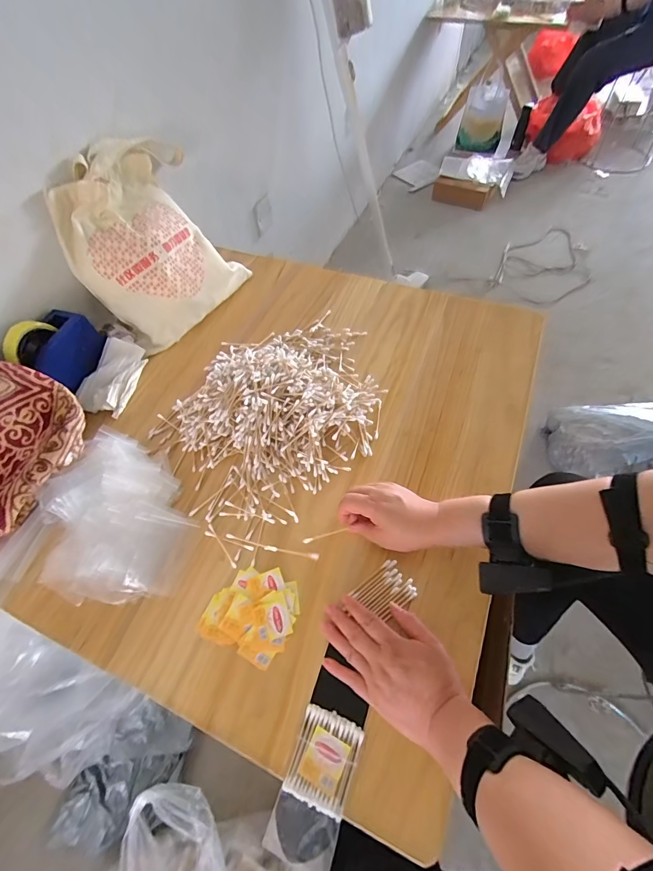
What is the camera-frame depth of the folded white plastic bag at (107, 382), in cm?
66.4
